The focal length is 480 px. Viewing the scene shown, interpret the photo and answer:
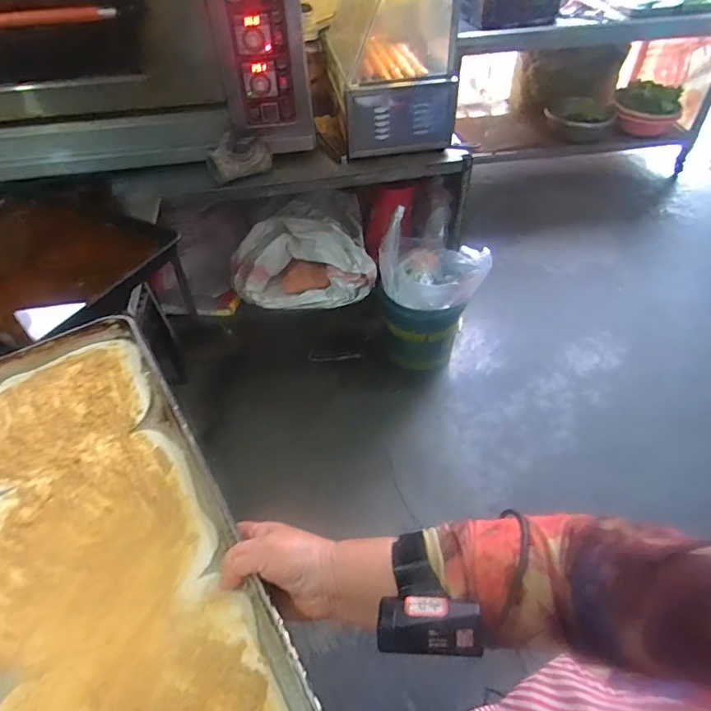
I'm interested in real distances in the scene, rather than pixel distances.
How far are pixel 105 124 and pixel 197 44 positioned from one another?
0.399m

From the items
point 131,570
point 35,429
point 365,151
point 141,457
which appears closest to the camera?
point 131,570

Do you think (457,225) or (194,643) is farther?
(457,225)

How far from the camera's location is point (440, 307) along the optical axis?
158.1 cm

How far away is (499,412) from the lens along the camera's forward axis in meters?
1.754

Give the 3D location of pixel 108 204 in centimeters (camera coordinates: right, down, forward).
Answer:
(-70.9, -43.3, 136.4)

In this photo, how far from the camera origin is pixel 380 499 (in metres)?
1.588

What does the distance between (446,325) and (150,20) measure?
121.5 centimetres

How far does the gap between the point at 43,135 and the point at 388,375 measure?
1.355 meters

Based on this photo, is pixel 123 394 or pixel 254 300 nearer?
pixel 123 394

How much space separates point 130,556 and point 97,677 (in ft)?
0.292

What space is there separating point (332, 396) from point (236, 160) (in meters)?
0.860

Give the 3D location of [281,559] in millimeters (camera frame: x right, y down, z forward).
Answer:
(-57, 158, 367)

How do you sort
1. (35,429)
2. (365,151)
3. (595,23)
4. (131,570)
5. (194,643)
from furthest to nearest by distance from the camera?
(595,23) → (365,151) → (35,429) → (131,570) → (194,643)

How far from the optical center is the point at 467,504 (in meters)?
1.563

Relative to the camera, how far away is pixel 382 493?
5.224ft

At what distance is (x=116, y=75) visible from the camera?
1.371m

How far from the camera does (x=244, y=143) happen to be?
59.36 inches

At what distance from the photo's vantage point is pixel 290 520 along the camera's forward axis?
1663 millimetres

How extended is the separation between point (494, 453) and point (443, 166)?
0.995m

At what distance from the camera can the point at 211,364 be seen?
6.095ft

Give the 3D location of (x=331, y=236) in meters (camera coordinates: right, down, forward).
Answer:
(-0.090, -0.443, 1.771)

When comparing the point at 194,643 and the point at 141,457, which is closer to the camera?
the point at 194,643
